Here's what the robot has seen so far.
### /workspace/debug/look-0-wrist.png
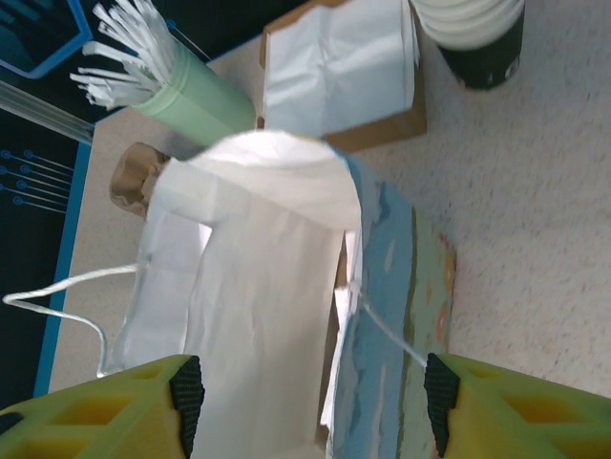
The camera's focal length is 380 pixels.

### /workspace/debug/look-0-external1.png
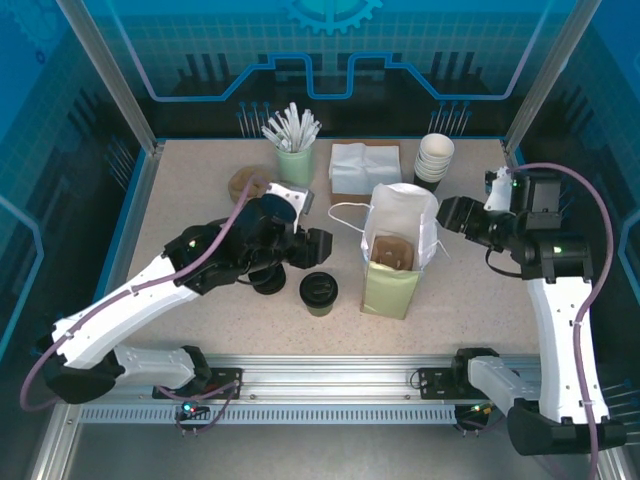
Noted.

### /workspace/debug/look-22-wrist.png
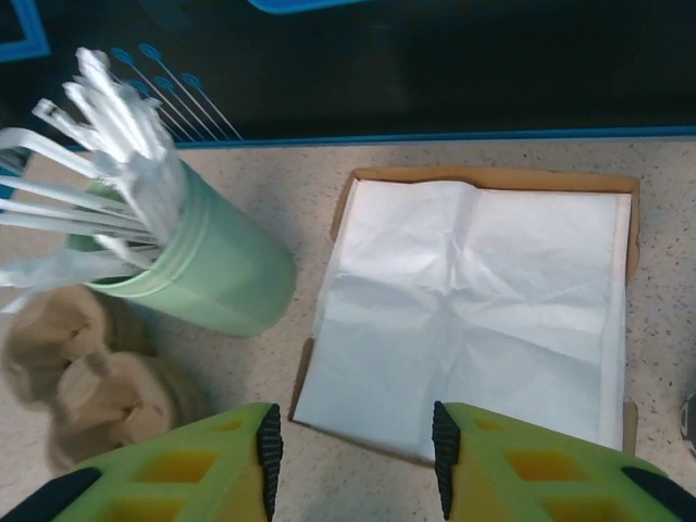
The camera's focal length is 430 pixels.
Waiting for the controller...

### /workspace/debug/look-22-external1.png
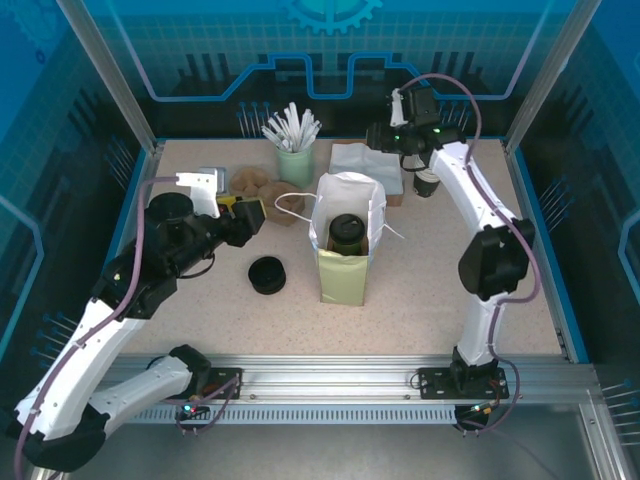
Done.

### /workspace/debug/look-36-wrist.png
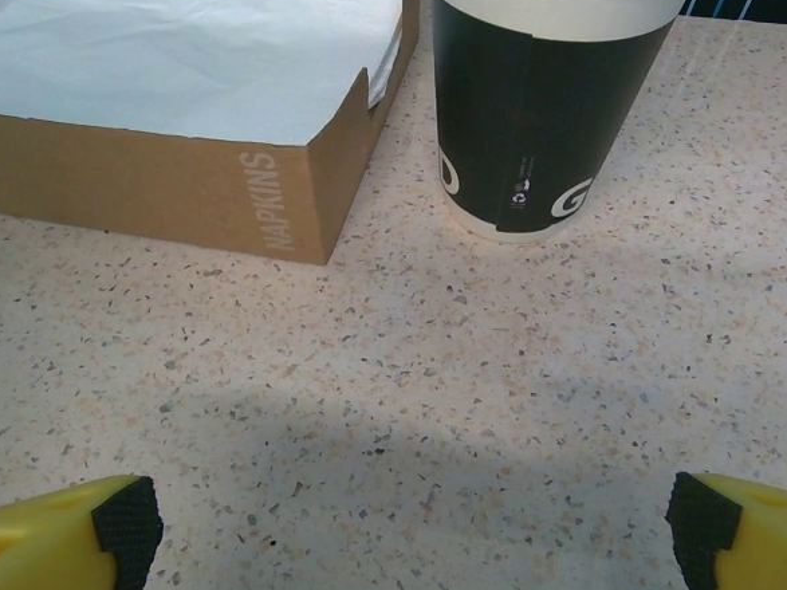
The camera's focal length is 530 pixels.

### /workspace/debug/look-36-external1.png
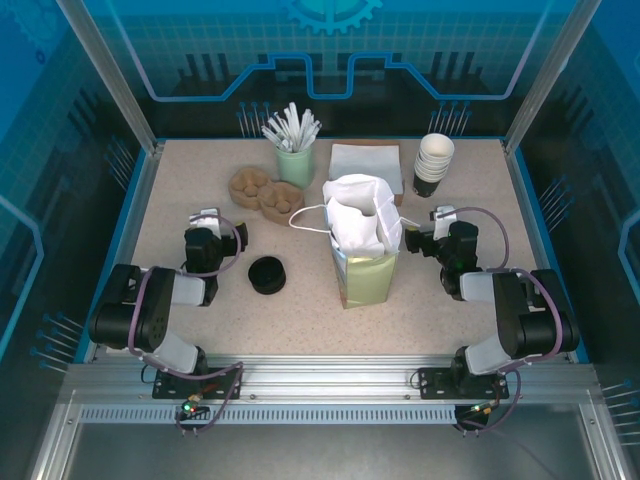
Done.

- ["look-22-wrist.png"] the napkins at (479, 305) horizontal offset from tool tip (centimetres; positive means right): 8.8
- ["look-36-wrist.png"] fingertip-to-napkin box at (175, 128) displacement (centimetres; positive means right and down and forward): (-8.8, -4.6, 13.6)
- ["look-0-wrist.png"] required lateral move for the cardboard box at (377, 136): right
